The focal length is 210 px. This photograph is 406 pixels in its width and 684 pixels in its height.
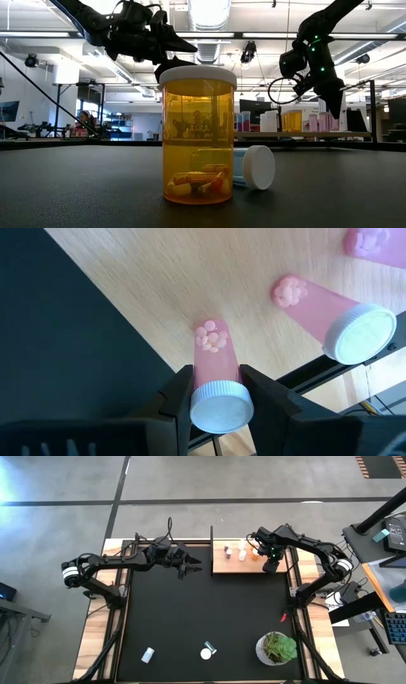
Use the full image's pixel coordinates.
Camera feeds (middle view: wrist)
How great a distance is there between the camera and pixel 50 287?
0.116m

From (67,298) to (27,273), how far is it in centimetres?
2.1

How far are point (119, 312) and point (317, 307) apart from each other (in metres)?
0.112

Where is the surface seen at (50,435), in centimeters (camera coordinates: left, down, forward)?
(2.5, 1.6, 3.4)

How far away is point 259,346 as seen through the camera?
0.507 ft

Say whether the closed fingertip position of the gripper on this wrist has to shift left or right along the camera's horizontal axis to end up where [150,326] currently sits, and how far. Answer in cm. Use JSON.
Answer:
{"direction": "left", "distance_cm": 4.4}

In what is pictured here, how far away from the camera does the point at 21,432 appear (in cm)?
3.4

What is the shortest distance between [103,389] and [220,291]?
4.70 inches

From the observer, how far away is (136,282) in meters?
0.116

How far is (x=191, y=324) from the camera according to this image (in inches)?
5.33

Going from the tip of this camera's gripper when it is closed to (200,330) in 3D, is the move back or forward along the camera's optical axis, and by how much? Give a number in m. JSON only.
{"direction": "forward", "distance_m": 0.019}

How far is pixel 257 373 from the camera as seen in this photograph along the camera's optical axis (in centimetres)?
9.2

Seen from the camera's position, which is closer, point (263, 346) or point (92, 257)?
point (92, 257)

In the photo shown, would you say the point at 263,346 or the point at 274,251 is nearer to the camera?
the point at 274,251

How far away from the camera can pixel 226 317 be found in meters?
0.137

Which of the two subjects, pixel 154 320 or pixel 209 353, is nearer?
pixel 209 353

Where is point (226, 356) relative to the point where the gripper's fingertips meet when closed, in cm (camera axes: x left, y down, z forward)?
(-0.2, -1.1, -0.5)

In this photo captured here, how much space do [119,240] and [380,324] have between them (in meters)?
0.122

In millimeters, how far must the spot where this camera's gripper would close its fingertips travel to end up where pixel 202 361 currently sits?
15

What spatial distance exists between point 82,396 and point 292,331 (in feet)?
0.562

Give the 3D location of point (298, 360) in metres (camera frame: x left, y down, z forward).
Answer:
(-0.080, 0.016, 0.169)

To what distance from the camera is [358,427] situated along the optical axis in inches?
1.42

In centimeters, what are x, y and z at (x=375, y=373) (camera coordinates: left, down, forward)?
(-21.8, 4.0, 25.7)

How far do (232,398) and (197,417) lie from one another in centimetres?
1.6

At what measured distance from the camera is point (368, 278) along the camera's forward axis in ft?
0.462
